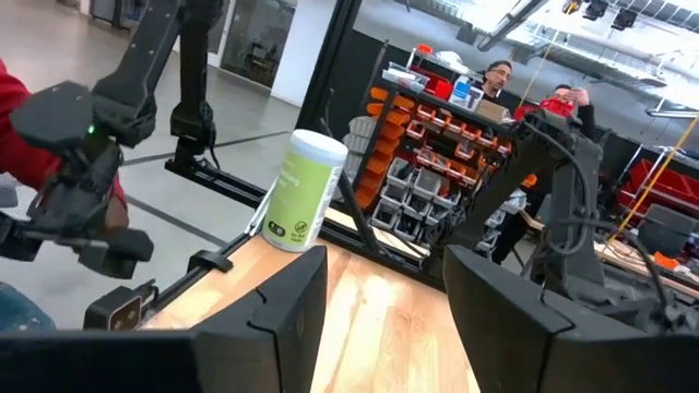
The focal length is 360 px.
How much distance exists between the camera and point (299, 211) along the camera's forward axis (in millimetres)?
629

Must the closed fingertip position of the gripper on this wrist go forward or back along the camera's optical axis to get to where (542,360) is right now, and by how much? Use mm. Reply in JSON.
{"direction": "back", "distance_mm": 50}

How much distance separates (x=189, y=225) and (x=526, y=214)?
2030mm

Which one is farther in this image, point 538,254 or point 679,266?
point 679,266

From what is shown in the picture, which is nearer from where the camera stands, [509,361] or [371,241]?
[509,361]

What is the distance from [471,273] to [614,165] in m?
5.155

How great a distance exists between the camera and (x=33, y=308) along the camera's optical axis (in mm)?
608

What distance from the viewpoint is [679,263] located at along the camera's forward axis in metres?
2.354

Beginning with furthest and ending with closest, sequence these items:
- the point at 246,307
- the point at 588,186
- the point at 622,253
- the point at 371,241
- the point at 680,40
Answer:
the point at 680,40
the point at 622,253
the point at 371,241
the point at 588,186
the point at 246,307

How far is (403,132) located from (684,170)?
3363 mm

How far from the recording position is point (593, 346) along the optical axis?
0.048 metres

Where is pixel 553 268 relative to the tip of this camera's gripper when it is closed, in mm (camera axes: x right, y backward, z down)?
(235, -317, 66)

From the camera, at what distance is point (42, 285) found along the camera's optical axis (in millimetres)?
1356

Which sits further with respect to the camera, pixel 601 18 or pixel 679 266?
pixel 601 18

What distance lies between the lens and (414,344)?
0.543 m

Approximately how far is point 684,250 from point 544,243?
390.2cm

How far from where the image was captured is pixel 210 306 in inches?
18.17

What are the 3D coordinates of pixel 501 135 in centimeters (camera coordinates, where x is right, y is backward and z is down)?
(88.6, -206.3, -36.8)

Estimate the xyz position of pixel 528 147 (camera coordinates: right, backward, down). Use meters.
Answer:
(0.280, -0.556, -0.080)

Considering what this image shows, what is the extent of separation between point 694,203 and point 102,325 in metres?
4.832

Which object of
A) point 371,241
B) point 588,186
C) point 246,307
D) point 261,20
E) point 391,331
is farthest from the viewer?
point 261,20

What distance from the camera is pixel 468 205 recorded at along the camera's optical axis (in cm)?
67.9

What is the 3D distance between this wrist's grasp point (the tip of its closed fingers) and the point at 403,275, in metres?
0.644

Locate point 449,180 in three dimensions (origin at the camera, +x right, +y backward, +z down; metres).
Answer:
(0.635, -2.277, -0.115)

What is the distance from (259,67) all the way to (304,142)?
5.283 m

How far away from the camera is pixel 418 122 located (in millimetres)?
2368

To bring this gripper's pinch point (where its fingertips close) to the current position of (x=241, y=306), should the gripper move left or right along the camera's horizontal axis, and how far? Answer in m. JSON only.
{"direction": "left", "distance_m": 0.031}
